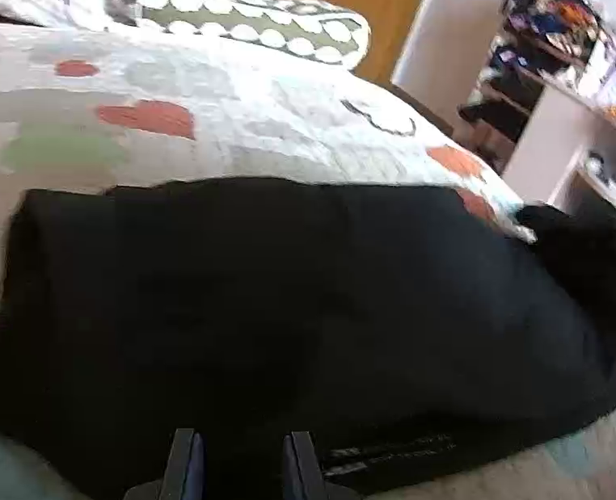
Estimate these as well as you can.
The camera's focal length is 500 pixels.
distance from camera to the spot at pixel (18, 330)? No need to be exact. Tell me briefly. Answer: Around 15 centimeters.
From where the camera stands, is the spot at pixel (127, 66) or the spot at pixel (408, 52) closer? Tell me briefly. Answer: That would be the spot at pixel (127, 66).
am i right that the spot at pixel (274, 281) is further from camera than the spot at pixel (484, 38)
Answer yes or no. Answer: no
